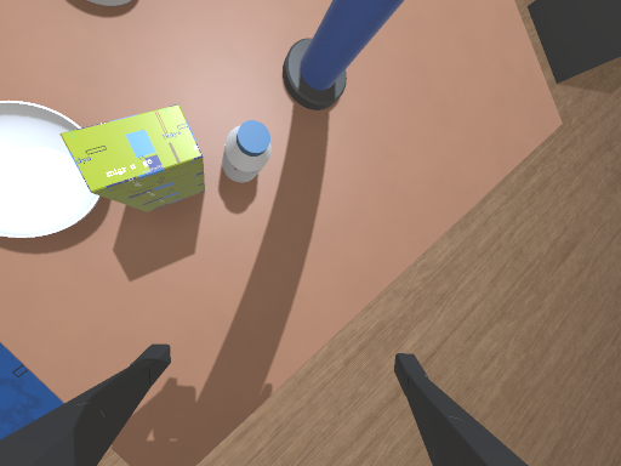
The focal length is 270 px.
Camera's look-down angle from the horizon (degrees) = 69
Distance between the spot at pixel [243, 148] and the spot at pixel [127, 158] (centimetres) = 10.1
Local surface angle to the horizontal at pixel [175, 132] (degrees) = 0
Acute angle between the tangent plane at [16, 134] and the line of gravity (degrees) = 56
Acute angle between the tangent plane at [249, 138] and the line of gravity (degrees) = 90
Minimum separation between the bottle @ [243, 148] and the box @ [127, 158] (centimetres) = 3.1
